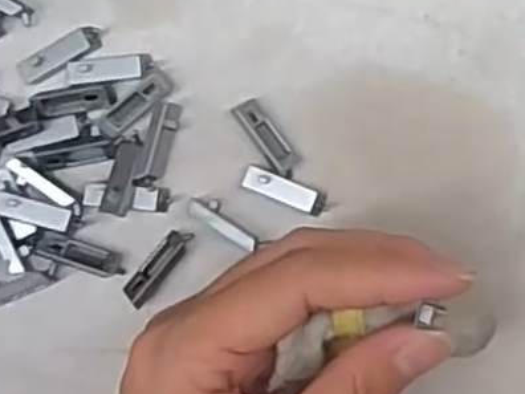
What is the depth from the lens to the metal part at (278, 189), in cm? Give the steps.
Edge pixels: (244, 173), (324, 207)
True size parallel to the image plane ≈ 2.6 cm
Size in pixels = √((324 − 244)² + (207 − 173)²) = 87 px
Focal length ≈ 890 px
Depth = focal length × true size ÷ size in pixels = 890 × 2.6 ÷ 87 = 26.6 cm
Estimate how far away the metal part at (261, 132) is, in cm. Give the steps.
Edge pixels: (239, 103), (291, 175)
True size parallel to the image plane ≈ 2.7 cm
Size in pixels = √((291 − 239)² + (175 − 103)²) = 89 px
Depth = focal length × true size ÷ size in pixels = 890 × 2.7 ÷ 89 = 27.0 cm
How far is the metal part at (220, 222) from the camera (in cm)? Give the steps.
Edge pixels: (190, 199), (258, 246)
True size parallel to the image plane ≈ 2.5 cm
Size in pixels = √((258 − 190)² + (246 − 199)²) = 83 px
Depth = focal length × true size ÷ size in pixels = 890 × 2.5 ÷ 83 = 26.8 cm
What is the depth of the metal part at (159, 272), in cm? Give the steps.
Edge pixels: (189, 232), (129, 302)
True size parallel to the image plane ≈ 2.8 cm
Size in pixels = √((189 − 129)² + (302 − 232)²) = 92 px
Depth = focal length × true size ÷ size in pixels = 890 × 2.8 ÷ 92 = 27.1 cm
